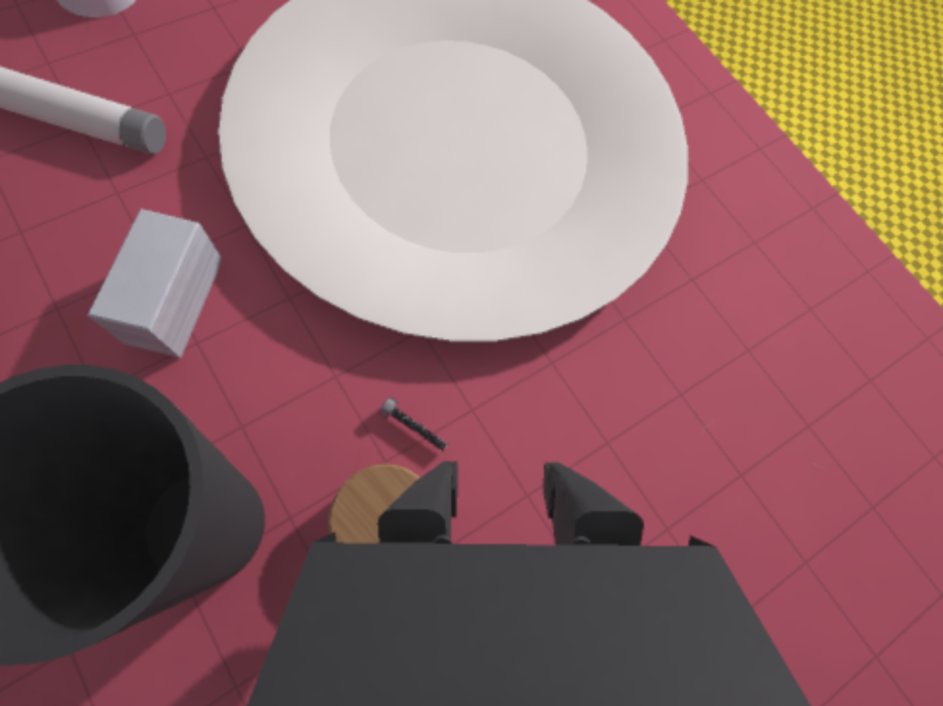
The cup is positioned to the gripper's left.
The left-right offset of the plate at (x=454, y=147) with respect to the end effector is 0.8 in to the left.
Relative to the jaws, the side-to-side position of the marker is 8.1 in to the left.
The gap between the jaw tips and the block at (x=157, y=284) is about 6.1 in.
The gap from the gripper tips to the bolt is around 2.4 in.
